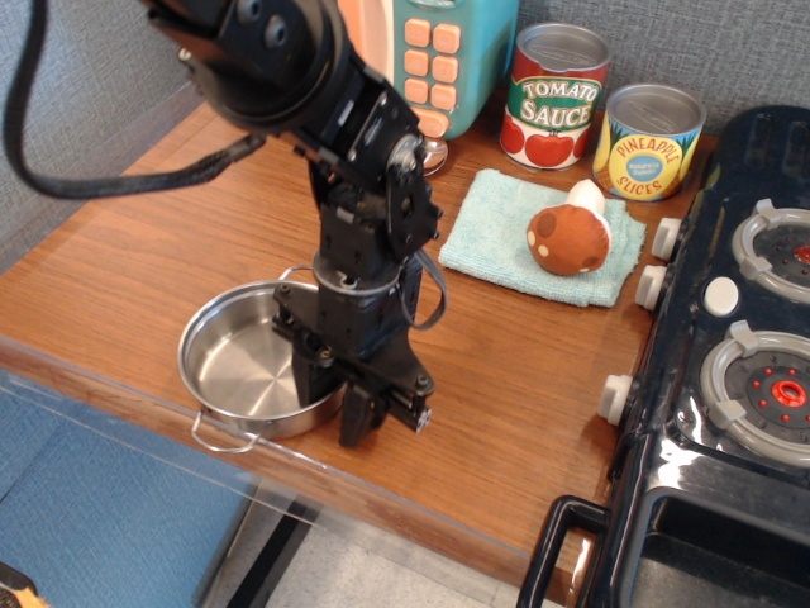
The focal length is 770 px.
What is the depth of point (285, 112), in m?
0.226
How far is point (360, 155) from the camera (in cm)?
26.9
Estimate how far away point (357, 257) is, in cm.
32.6
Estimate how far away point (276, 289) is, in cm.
39.1
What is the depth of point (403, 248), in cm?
32.5
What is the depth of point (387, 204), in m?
0.322
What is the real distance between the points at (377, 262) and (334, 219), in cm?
2.6
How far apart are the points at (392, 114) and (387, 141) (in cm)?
1.0
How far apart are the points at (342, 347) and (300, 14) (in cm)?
18.1
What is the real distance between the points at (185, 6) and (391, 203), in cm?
12.4
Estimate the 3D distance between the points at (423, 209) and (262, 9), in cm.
13.8
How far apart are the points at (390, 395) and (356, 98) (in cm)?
16.0
